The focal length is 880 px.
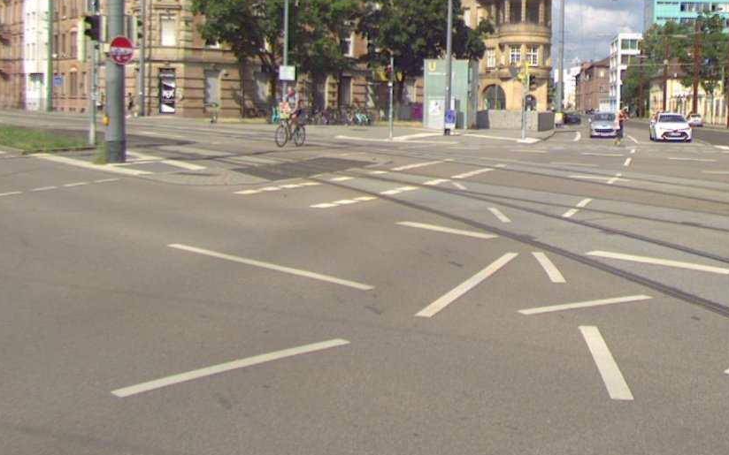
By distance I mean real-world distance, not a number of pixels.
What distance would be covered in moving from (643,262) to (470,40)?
58801 millimetres

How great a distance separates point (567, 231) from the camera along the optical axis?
35.1ft

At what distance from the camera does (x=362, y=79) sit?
237ft

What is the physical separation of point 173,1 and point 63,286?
5843 centimetres

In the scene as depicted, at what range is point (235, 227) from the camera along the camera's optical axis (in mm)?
10595

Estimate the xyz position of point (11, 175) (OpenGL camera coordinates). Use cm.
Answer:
(-660, 101, -1748)

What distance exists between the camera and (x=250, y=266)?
8203 millimetres

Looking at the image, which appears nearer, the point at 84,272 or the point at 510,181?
the point at 84,272

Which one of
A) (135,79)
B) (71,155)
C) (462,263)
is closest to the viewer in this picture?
(462,263)

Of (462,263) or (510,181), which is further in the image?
(510,181)

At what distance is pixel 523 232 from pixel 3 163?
13482mm

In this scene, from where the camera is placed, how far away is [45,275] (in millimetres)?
8071

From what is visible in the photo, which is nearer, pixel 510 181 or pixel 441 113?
pixel 510 181

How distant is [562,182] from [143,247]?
10.4 m

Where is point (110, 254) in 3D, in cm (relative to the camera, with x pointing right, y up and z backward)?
(-243, -23, -894)

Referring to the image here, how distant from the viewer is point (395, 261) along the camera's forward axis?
841 centimetres

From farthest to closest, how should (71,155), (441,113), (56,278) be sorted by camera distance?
(441,113)
(71,155)
(56,278)

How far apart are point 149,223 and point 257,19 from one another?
46767 millimetres

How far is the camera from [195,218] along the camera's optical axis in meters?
11.4

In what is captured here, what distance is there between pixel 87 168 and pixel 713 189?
490 inches

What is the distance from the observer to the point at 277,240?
31.7 feet

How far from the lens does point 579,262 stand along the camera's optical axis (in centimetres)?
850

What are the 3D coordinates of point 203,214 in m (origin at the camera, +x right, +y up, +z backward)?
(-2.07, 0.19, -11.87)
